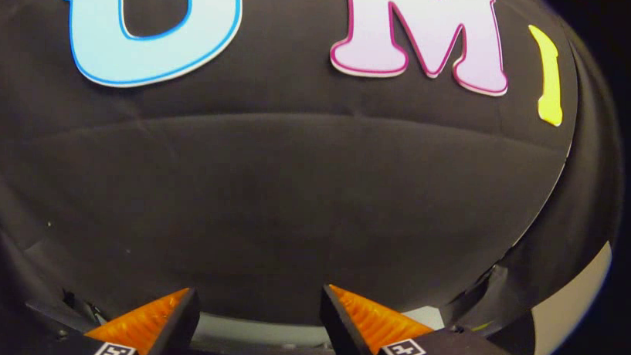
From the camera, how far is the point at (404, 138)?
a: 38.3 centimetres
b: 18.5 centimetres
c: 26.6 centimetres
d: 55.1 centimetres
a
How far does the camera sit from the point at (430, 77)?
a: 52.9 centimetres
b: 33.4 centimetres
b
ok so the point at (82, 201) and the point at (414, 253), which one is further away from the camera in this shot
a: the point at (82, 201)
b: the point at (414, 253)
b
